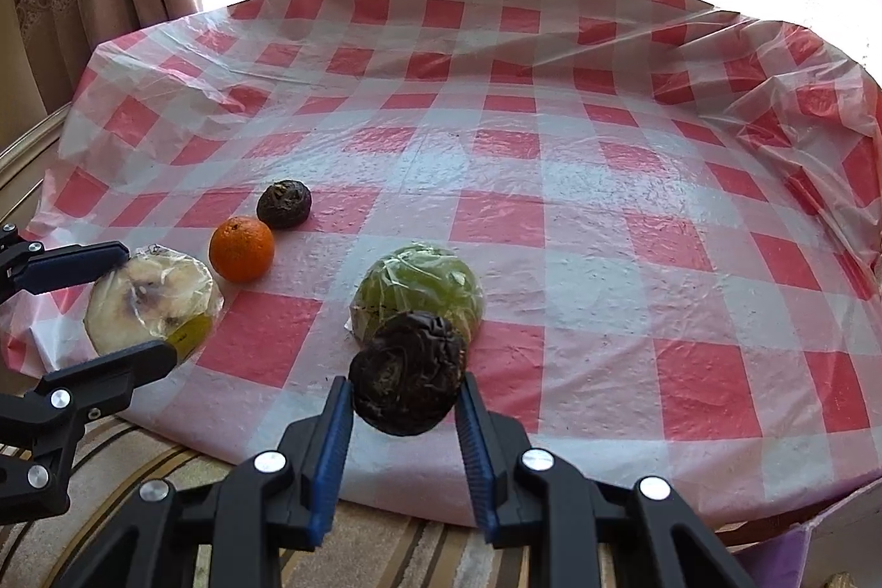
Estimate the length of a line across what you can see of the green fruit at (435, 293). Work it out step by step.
Physical span ≈ 5.6 cm
Opposite edges: (355, 293), (481, 293)
Span in pixels = 481 − 355 = 126 px
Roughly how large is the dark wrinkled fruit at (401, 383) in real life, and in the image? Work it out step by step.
Physical span ≈ 3.8 cm
Opposite edges: (368, 423), (451, 325)
Span in pixels = √((451 − 368)² + (423 − 325)²) = 128 px
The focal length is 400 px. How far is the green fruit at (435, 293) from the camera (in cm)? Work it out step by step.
Depth = focal length × physical span / span in pixels = 400 × 5.6 / 126 = 17.8 cm
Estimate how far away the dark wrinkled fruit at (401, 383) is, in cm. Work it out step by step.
Depth = focal length × physical span / span in pixels = 400 × 3.8 / 128 = 11.9 cm
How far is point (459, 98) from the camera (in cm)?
40.6
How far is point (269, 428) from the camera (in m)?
0.156
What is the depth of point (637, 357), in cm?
15.9
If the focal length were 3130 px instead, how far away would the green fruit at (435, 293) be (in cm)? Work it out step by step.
Depth = focal length × physical span / span in pixels = 3130 × 5.6 / 126 = 139.1 cm
